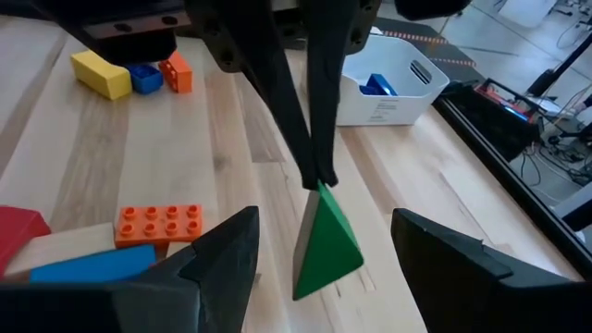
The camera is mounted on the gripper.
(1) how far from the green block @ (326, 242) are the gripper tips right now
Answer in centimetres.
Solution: approximately 1.0 cm
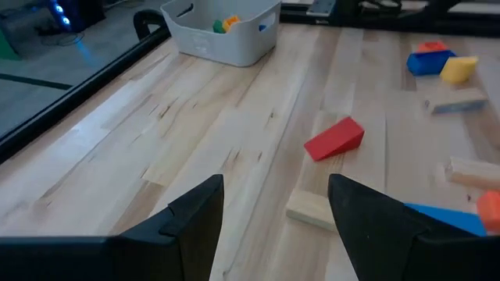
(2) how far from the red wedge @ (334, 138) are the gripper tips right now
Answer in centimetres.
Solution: approximately 20.4 cm
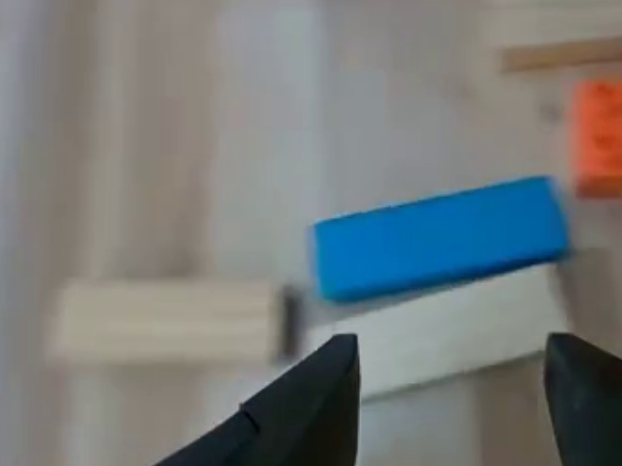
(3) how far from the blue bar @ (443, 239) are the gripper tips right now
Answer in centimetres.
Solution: approximately 7.5 cm
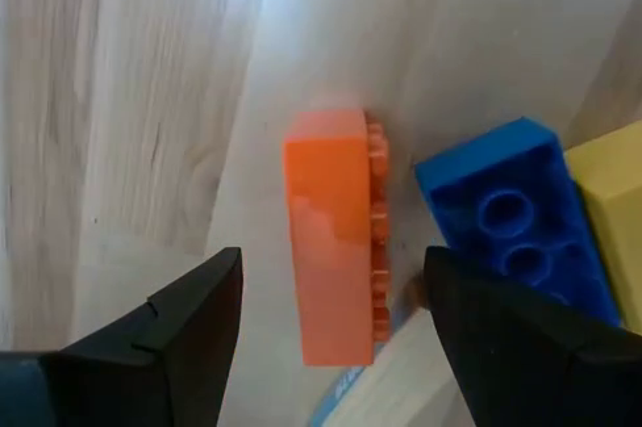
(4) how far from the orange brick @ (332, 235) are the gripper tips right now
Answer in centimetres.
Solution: approximately 1.2 cm
